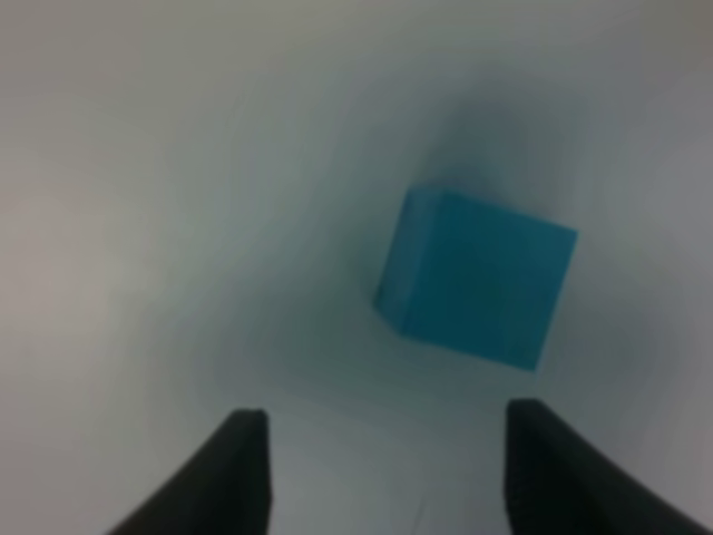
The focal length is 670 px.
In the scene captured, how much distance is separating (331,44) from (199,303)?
0.289 feet

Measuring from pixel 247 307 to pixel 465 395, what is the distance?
7.7 centimetres

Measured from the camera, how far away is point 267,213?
0.206 meters

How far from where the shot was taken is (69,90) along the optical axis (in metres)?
0.193

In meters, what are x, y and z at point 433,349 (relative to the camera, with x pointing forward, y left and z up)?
(0.219, -0.026, -0.025)

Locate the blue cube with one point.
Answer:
(477,292)

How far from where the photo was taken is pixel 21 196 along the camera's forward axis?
194 millimetres

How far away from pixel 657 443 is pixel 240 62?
0.187 metres

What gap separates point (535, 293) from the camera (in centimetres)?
17.8

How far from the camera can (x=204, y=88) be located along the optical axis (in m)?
0.199

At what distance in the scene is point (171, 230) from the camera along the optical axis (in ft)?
0.662

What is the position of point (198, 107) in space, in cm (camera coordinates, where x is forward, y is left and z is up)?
(19.9, 4.6, 4.9)

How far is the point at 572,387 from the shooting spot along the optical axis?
0.228 metres

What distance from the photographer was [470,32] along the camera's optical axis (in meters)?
0.210

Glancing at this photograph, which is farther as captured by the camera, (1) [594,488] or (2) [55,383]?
(2) [55,383]

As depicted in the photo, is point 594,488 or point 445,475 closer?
point 594,488

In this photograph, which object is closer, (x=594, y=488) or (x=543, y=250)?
(x=594, y=488)

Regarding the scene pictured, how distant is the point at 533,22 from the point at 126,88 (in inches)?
4.96
